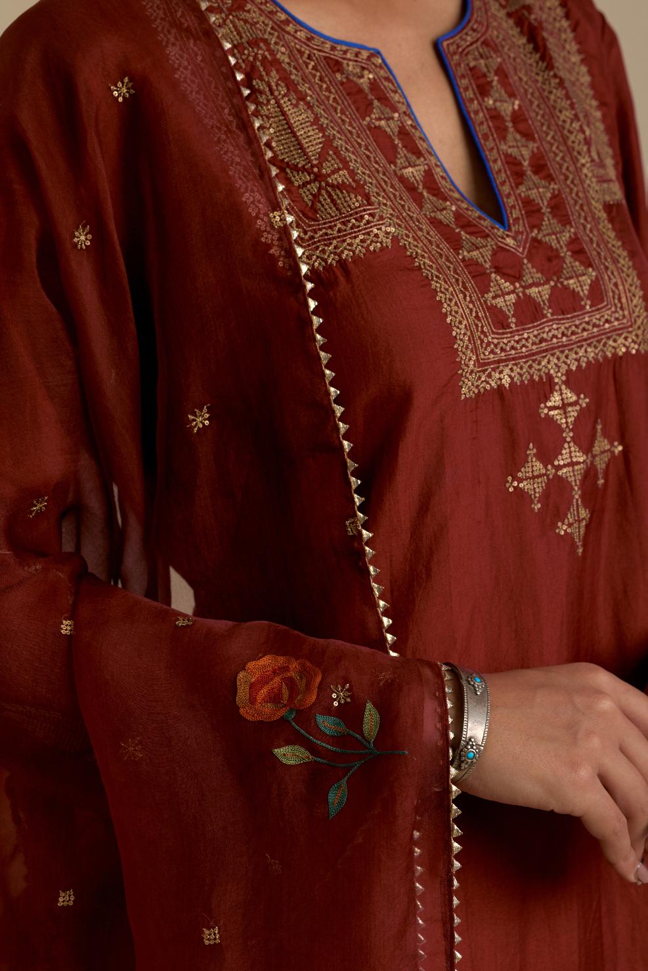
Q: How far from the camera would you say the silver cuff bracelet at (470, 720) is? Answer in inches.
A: The camera is 32.2 in from the silver cuff bracelet at (470, 720).
